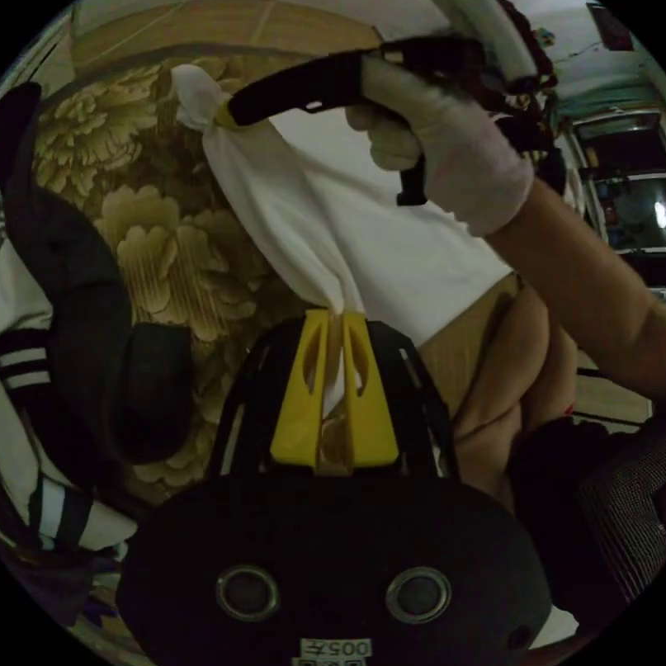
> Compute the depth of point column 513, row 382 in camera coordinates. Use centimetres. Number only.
42.4
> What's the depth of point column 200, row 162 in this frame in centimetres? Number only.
19.8
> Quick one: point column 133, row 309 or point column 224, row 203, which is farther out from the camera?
point column 224, row 203
